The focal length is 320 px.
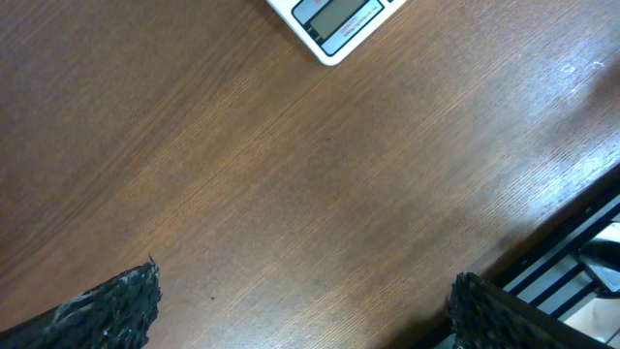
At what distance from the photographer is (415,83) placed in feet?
0.99

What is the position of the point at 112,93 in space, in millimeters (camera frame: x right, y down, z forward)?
(-201, -83, 317)

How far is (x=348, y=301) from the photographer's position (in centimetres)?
31.7

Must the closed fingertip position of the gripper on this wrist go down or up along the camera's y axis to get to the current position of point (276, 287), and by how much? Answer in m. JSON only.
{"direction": "down", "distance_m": 0.081}

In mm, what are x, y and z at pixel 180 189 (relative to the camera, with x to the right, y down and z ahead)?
(-132, 15, 319)

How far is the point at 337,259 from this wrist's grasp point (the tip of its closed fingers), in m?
0.23

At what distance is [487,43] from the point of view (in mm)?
297

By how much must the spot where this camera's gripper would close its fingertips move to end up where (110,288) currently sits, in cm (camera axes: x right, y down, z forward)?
(-4.7, -0.6, -2.0)

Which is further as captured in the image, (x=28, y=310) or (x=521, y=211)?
(x=28, y=310)

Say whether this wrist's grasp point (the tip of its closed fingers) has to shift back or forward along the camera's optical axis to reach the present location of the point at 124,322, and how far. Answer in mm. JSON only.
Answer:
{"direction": "back", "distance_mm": 17}

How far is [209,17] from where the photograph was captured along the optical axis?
309 mm

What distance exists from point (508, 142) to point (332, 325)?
0.25 metres

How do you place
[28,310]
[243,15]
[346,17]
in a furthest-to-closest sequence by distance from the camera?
1. [28,310]
2. [243,15]
3. [346,17]

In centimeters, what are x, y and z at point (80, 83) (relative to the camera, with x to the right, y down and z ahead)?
(-23.5, -9.3, 31.8)

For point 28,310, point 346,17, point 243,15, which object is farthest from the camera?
point 28,310

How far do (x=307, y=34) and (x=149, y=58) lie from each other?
16.1 centimetres

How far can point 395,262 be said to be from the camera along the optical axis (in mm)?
312

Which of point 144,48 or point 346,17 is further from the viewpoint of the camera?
point 144,48

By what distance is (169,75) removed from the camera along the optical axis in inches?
12.34

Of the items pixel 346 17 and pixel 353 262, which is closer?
pixel 346 17

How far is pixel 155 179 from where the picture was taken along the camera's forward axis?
1.048 feet

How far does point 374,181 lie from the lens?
1.015ft

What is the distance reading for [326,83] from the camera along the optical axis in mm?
306

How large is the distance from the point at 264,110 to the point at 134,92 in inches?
5.32

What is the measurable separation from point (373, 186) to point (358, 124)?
0.06 metres

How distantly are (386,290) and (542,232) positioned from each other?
162 millimetres
